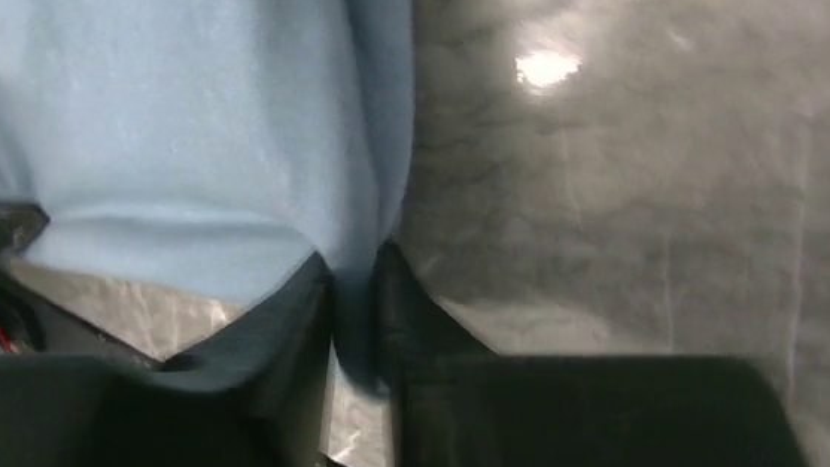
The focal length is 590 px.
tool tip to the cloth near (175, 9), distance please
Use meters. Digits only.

0.097

